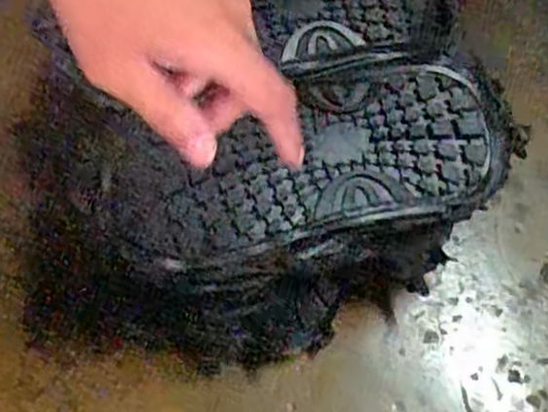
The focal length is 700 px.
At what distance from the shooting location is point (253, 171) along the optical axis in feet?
1.663

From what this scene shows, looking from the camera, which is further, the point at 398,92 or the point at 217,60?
the point at 398,92

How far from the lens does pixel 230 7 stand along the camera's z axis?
0.306 meters

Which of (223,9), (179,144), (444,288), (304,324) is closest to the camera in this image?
(223,9)

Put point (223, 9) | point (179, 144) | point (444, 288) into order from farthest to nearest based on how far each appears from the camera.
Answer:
1. point (444, 288)
2. point (179, 144)
3. point (223, 9)

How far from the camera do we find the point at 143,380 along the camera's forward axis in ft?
1.993

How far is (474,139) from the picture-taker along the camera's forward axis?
1.737ft

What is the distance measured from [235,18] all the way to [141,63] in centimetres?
4.7

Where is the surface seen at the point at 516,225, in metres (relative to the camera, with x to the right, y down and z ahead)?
(0.236, 0.019, 0.677)

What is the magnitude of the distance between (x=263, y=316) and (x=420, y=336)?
0.519 feet

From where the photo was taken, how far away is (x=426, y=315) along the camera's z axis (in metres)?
0.637

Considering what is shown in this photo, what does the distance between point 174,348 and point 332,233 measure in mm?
191

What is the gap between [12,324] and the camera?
62.3 cm

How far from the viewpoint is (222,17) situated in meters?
0.306

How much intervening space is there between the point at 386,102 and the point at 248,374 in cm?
25.4

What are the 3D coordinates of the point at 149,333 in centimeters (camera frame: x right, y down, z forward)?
(-10.7, 11.0, 61.3)

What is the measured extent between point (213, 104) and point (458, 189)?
0.825ft

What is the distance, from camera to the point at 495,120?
538mm

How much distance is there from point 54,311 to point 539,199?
1.736ft

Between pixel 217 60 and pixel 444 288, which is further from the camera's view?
pixel 444 288

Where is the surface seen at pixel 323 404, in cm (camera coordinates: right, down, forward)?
(4.2, 16.8, 59.6)

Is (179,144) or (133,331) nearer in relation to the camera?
(179,144)

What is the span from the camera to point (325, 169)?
20.04 inches
